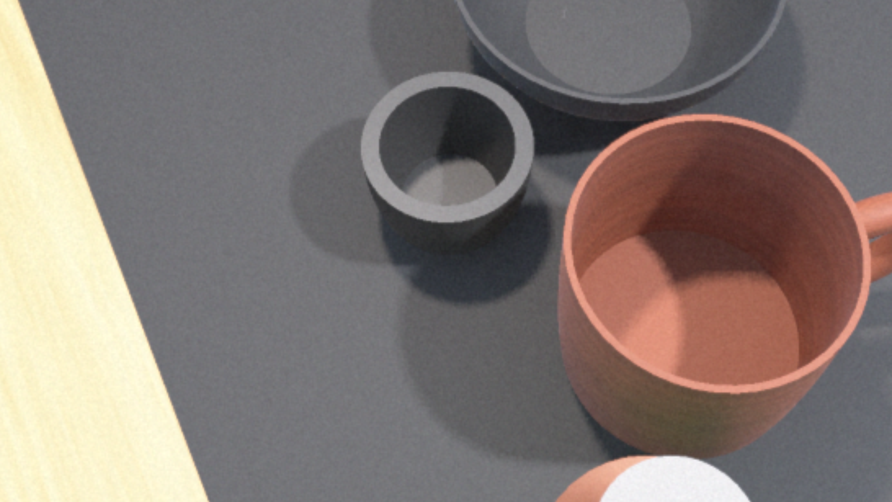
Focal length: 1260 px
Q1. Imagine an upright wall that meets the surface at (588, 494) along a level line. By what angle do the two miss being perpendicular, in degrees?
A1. around 62 deg

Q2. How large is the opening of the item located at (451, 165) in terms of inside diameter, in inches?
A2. around 1.5 inches

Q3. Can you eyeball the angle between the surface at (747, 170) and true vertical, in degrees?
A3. around 1 deg

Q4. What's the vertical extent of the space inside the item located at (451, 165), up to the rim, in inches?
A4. around 1.2 inches

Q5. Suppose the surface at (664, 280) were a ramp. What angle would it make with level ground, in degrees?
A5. around 0 deg

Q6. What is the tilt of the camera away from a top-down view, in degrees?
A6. around 25 deg

